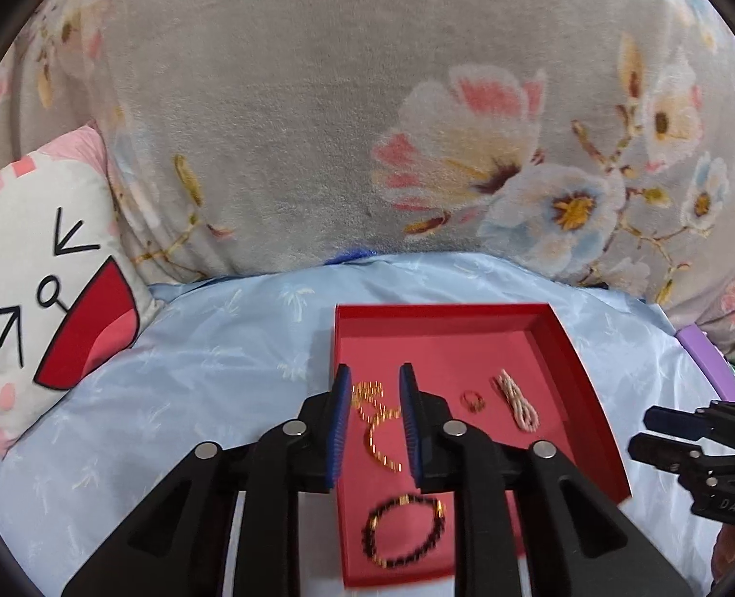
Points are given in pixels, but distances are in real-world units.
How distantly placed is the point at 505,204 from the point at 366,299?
0.20m

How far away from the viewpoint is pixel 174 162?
0.27m

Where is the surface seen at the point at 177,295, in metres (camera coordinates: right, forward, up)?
(-0.267, 0.354, 0.004)

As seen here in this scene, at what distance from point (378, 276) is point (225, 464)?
30.6 centimetres

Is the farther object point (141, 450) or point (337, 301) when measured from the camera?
point (337, 301)

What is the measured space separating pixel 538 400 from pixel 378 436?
0.17 metres

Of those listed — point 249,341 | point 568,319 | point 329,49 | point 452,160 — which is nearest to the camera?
point 329,49

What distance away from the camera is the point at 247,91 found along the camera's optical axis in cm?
21.9

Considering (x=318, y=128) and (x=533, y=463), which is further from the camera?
(x=318, y=128)

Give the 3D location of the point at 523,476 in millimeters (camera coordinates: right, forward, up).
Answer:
(43, 62, -49)

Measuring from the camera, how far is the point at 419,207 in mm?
323

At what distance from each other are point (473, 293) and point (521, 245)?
10.0 centimetres

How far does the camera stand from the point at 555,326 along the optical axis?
11.02 inches

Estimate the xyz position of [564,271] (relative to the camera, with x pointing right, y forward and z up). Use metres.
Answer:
(0.302, 0.380, 0.041)

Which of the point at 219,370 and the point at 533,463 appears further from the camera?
the point at 219,370

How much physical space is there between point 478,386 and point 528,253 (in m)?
0.20

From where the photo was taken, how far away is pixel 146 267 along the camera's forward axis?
375 mm

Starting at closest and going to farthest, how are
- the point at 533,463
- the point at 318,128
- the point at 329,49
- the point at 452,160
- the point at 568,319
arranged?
1. the point at 533,463
2. the point at 329,49
3. the point at 318,128
4. the point at 452,160
5. the point at 568,319

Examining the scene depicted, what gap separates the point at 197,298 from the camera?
1.127ft

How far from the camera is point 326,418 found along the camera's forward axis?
8.8cm

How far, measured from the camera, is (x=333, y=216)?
338 millimetres

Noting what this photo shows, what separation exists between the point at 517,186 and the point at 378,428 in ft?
0.97

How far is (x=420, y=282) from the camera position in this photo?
13.70 inches
